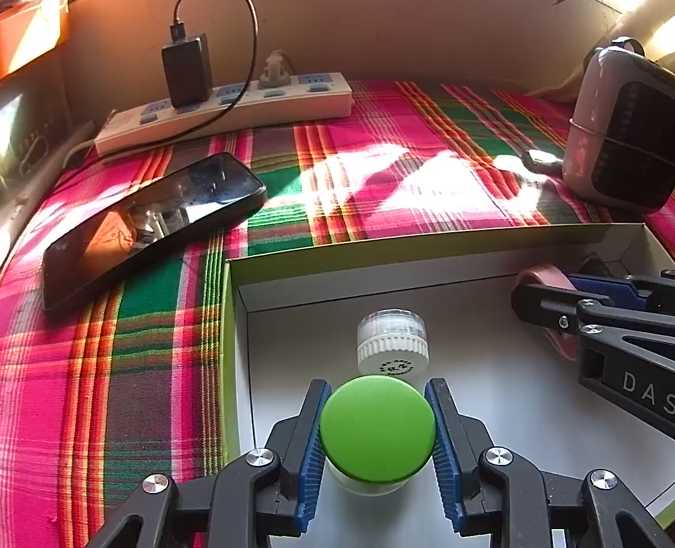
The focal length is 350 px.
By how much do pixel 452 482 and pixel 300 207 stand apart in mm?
180

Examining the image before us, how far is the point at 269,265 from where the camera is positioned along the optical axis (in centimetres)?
14.3

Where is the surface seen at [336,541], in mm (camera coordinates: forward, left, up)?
(97, 3, -92)

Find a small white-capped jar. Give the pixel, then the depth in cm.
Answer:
(393, 340), 12.1 cm

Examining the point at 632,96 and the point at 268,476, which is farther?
the point at 632,96

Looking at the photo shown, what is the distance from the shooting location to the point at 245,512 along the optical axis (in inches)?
2.27

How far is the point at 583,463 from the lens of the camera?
10.7 centimetres

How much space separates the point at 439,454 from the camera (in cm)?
8.4

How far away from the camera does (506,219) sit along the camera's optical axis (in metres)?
0.210

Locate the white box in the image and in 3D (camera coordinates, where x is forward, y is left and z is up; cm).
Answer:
[492, 277], at (17.3, -8.1, -0.1)

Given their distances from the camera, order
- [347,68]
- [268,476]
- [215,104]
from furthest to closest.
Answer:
[347,68]
[215,104]
[268,476]

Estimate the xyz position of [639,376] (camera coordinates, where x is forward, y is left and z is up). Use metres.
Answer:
(0.071, -0.087, -0.028)

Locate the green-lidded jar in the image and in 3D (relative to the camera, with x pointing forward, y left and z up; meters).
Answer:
(377, 429), at (0.091, -0.010, -0.043)

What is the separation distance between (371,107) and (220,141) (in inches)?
6.01

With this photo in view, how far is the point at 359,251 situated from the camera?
5.76 inches

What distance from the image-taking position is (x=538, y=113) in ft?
1.198

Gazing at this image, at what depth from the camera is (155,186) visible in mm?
225

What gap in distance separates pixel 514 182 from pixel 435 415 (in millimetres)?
214

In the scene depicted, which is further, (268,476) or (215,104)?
(215,104)

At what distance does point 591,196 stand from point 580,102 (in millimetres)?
77
